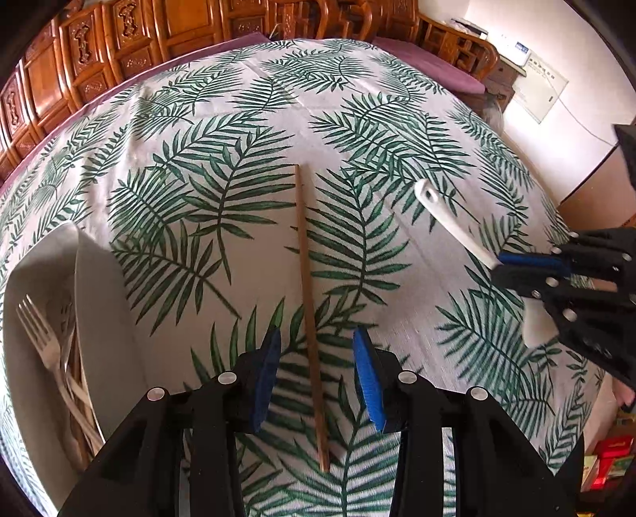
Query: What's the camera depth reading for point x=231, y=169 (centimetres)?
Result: The camera is 17.6 centimeters from point x=231, y=169.
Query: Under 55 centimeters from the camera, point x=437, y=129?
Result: yes
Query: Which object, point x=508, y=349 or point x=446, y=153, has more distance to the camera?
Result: point x=446, y=153
